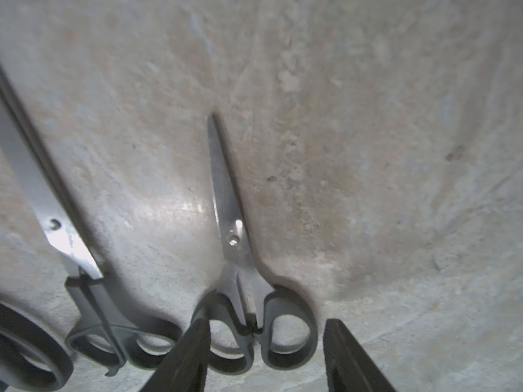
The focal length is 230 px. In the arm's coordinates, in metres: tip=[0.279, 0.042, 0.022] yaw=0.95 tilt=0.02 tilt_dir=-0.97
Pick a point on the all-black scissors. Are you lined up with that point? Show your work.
All-black scissors: pixel (277, 301)
Where the gripper would land: (267, 307)
Offset right in the image ~ 0.003 m
Offset up in the image ~ 0.004 m
Image right, in the arm's axes = (cos(yaw), sin(yaw)) = (cos(0.95), sin(0.95)) = (0.582, 0.813)
Image up, in the arm's axes = (-sin(yaw), cos(yaw)) = (-0.813, 0.582)
Move = offset right * image right + offset up * image up = 0.003 * (0.582, 0.813) + 0.004 * (-0.813, 0.582) = (-0.002, 0.005) m
Target = tip + move = (0.279, 0.042) + (-0.002, 0.005) = (0.277, 0.047) m
Length of the move = sqrt((-0.002)**2 + 0.005**2) = 0.005 m
Lined up (within 0.02 m)? 0.005 < 0.02, so yes
